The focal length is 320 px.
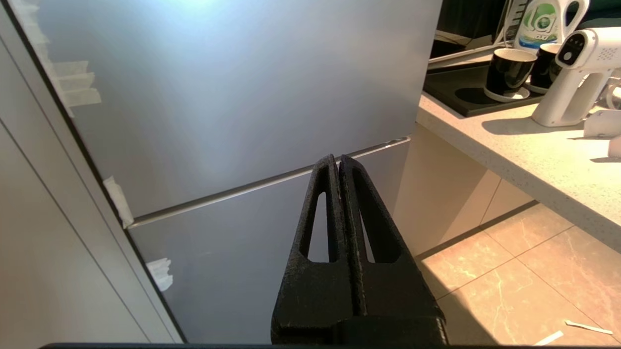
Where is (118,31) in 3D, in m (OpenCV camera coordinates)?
(-0.230, -0.170, 0.380)

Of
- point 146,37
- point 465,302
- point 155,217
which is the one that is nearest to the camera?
point 146,37

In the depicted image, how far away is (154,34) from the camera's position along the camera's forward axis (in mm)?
398

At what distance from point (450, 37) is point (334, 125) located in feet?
2.794

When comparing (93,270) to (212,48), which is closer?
(212,48)

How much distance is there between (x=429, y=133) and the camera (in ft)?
2.858

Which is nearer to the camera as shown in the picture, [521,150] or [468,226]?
[521,150]

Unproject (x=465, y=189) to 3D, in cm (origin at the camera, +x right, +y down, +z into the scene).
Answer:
(55.9, 5.2, 115.6)

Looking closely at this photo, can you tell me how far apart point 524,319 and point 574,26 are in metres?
1.013

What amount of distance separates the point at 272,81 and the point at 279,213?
289mm

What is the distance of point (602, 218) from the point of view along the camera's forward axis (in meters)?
0.471

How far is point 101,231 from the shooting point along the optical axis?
615mm

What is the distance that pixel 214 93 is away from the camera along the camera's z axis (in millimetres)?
475

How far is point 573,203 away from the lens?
502 mm

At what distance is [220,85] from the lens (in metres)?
0.471

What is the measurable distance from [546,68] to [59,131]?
1.006 metres

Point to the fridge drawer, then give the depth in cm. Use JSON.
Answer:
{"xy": [230, 105], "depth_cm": 49.6}

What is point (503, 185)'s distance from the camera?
128.9 cm
